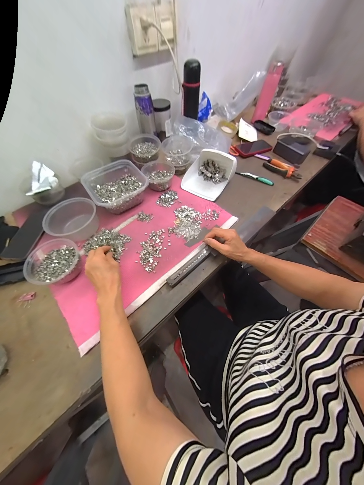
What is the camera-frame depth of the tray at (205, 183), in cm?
56.3
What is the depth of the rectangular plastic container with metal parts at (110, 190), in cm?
52.0
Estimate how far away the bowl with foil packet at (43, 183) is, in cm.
50.3
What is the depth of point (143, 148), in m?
0.56
